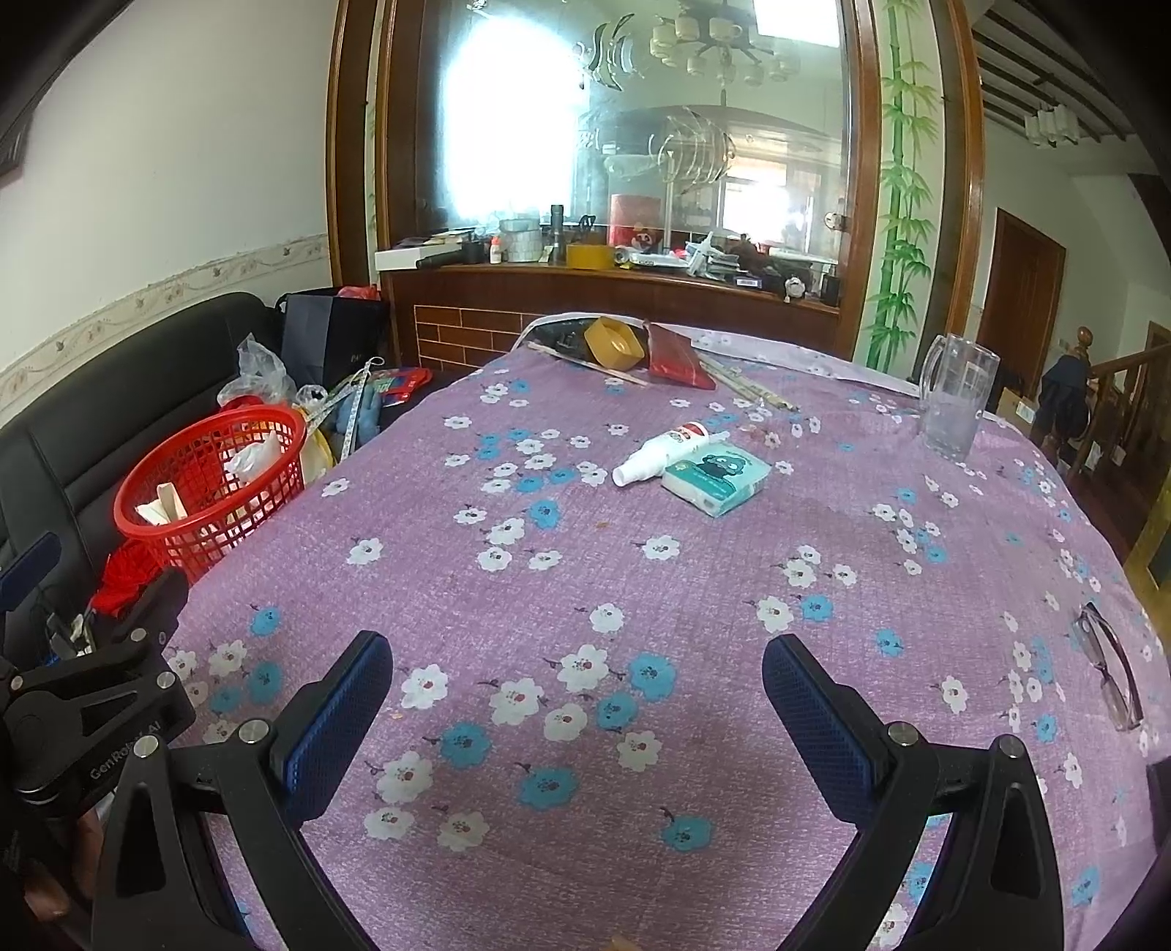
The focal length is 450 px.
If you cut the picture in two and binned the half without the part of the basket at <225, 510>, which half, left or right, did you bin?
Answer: right
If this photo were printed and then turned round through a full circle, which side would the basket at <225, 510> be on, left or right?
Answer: left
